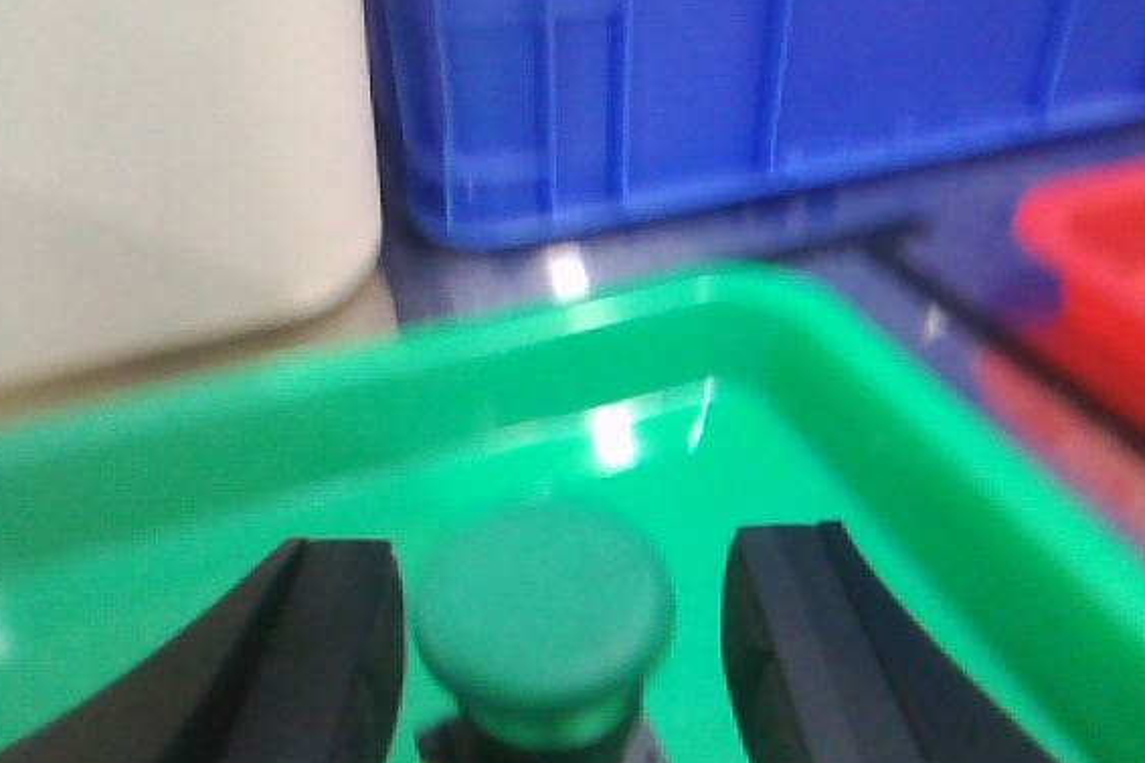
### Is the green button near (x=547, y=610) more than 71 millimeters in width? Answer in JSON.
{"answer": false}

